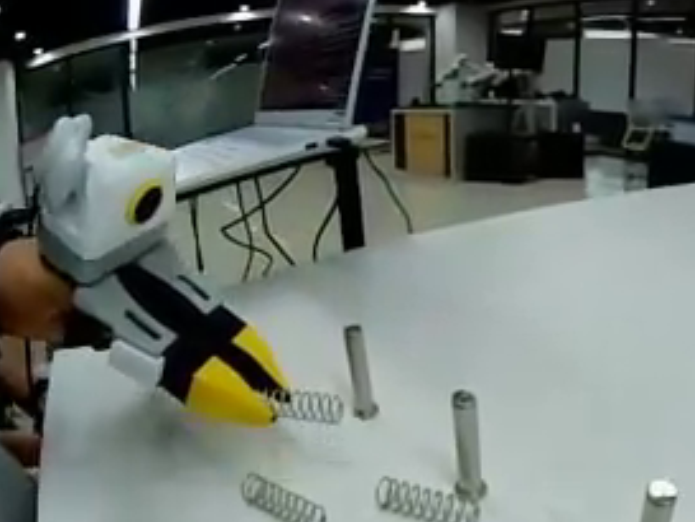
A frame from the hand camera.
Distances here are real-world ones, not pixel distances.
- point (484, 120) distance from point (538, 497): 5177 mm
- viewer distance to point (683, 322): 388 mm
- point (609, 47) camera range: 5557 mm
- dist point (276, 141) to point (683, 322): 473 mm
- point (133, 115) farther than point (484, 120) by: 775 mm
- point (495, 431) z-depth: 292 mm
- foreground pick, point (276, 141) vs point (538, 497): point (538, 497)
